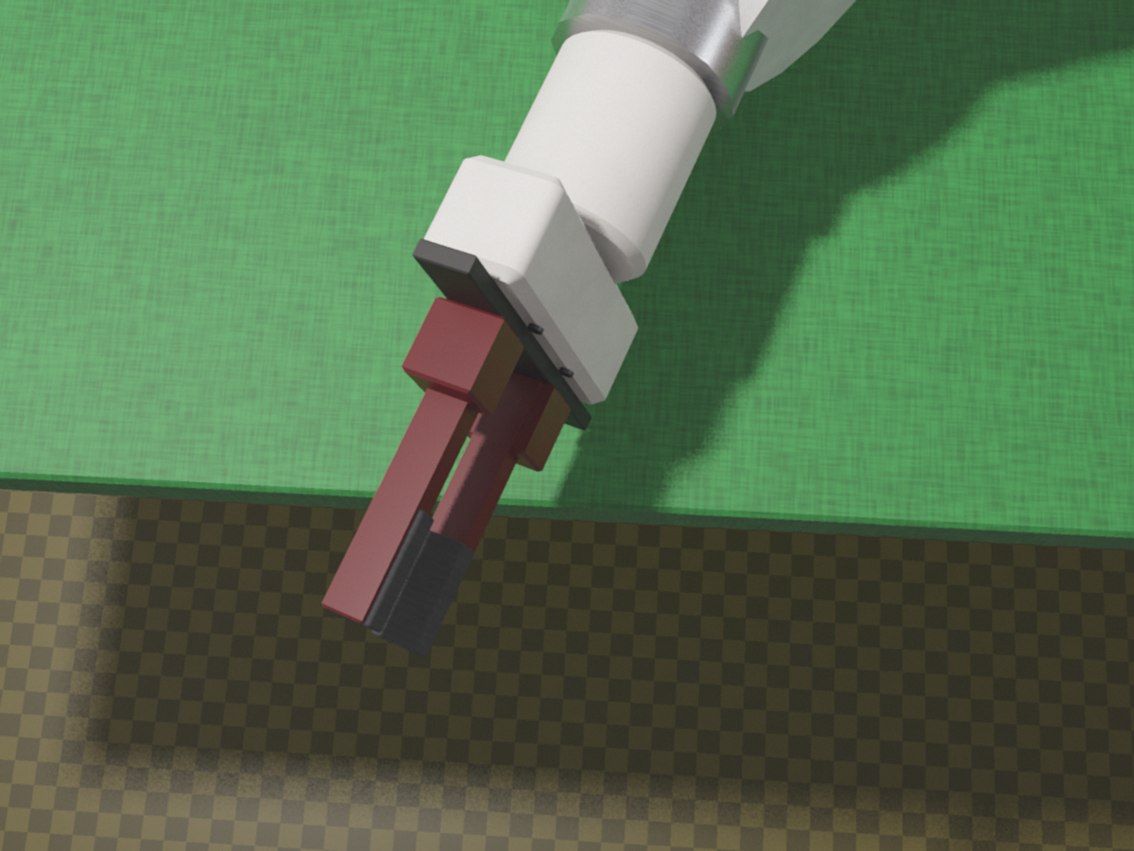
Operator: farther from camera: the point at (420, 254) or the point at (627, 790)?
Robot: the point at (627, 790)
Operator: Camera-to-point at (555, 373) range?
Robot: 444 millimetres
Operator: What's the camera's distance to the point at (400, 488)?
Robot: 397 millimetres
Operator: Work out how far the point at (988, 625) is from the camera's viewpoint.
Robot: 1422 millimetres
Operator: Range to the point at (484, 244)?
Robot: 387 millimetres
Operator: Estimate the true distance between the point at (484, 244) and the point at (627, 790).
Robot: 1086 millimetres
